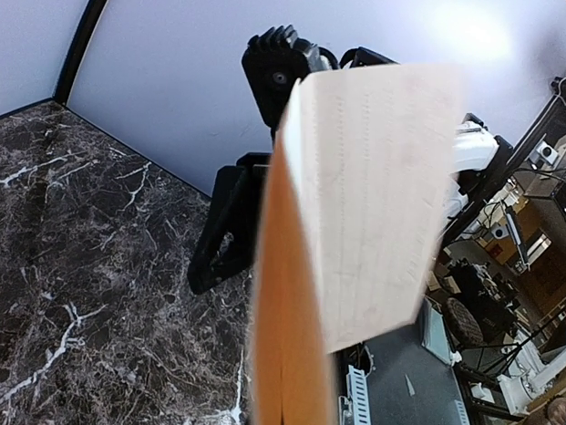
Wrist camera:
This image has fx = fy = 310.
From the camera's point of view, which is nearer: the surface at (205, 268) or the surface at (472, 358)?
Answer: surface at (205, 268)
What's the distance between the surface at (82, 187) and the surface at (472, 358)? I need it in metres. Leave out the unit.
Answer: 3.456
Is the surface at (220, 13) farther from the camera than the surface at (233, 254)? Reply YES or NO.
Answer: YES
